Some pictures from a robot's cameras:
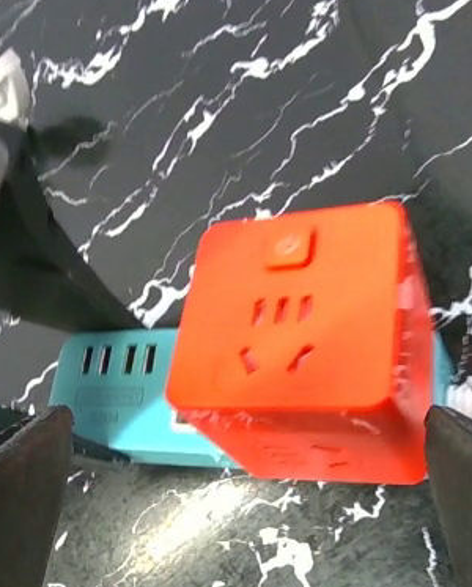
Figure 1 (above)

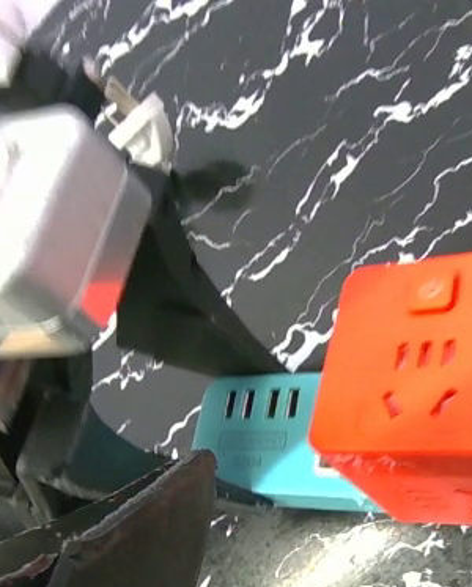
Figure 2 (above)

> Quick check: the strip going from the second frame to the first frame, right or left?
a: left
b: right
a
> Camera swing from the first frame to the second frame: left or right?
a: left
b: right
a
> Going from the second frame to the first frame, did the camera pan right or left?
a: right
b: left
a
